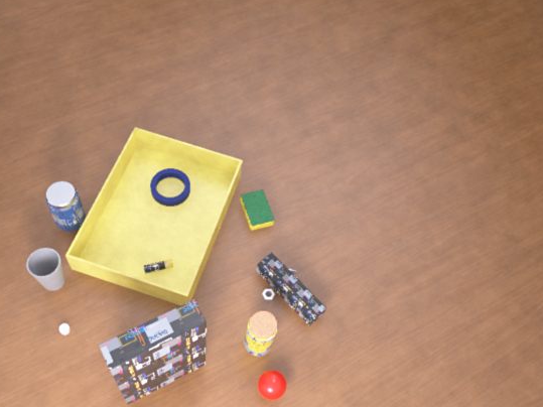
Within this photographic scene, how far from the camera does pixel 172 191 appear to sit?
1.528 m

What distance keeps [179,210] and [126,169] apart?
191 mm

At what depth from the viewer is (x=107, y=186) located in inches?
56.99

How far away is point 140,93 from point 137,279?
62.6cm

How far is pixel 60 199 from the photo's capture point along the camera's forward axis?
1.340 m

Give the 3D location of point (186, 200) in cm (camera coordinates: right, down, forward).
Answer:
(-22.3, -0.7, 151.8)

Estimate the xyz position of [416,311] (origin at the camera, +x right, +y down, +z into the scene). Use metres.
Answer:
(0.355, 0.266, 1.431)

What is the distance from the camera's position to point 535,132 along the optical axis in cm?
177.1

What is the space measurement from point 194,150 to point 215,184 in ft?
0.346

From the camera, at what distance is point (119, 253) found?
142.2cm

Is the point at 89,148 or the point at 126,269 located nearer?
the point at 126,269

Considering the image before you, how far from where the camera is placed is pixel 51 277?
1282 millimetres

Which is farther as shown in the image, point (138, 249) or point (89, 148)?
point (89, 148)

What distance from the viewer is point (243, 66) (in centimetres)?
178.4

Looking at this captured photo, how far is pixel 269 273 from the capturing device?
4.574ft

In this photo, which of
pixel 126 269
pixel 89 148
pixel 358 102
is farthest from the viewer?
pixel 358 102

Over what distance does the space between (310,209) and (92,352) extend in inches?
25.74

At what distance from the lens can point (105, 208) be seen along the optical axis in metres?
1.480

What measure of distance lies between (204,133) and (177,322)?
0.720m

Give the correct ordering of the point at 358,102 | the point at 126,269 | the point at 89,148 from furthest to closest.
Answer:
the point at 358,102
the point at 89,148
the point at 126,269

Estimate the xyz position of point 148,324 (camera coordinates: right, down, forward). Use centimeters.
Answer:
(-22.4, 22.1, 104.5)

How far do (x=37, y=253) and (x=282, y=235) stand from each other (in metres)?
0.594
